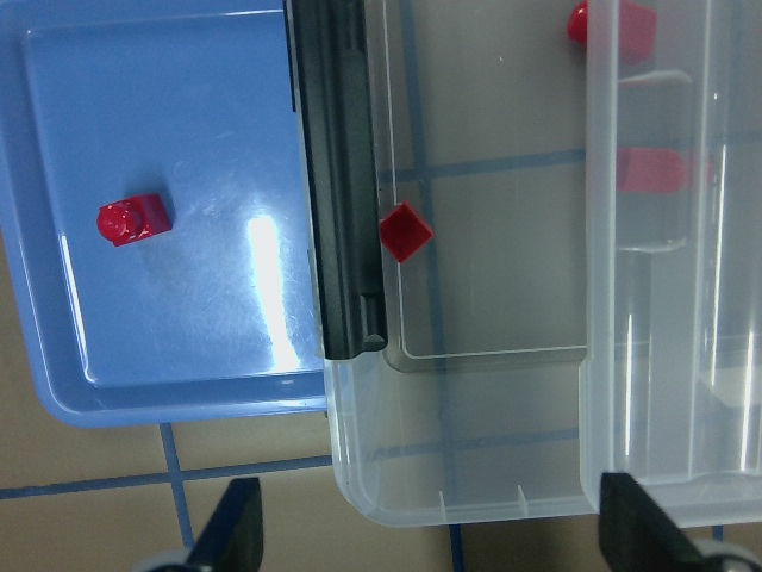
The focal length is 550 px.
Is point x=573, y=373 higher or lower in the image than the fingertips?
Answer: higher
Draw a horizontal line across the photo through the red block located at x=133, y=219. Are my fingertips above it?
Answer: no
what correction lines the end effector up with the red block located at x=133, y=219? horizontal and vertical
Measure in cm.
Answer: left: 19.2cm, up: 7.9cm
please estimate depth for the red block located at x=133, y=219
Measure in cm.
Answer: 39.1cm
